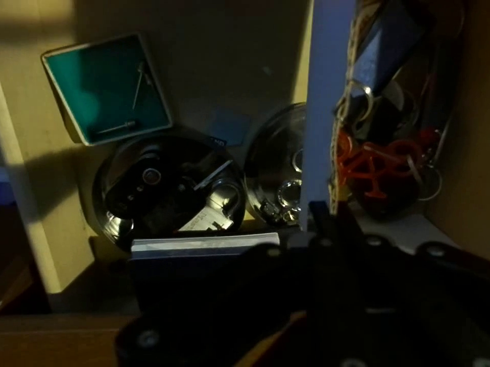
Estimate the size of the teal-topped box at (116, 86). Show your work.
True span ≈ 7.2 cm
Opposite edges: (61, 100), (157, 77)
Span in the image = √((157 − 61)² + (100 − 77)²) = 99 px
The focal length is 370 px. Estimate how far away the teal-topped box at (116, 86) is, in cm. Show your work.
Distance from the camera = focal length × true span ÷ span in the image = 370 × 7.2 ÷ 99 = 26.9 cm
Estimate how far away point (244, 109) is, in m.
0.303
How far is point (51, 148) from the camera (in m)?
0.277
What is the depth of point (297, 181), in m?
0.335
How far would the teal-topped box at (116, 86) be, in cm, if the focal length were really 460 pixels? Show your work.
Distance from the camera = focal length × true span ÷ span in the image = 460 × 7.2 ÷ 99 = 33.5 cm
